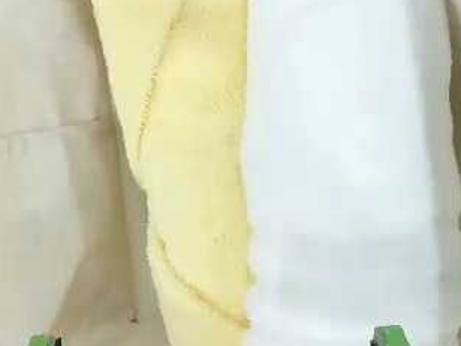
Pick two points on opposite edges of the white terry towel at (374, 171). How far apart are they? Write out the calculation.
Real span ~ 8.1 cm
Edge pixels: (243, 171), (457, 172)
Apparent span = sqrt((457 - 243)**2 + (172 - 171)**2) = 214 px
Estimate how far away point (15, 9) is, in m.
0.248
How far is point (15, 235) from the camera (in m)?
0.251
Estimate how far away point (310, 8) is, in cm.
18.9
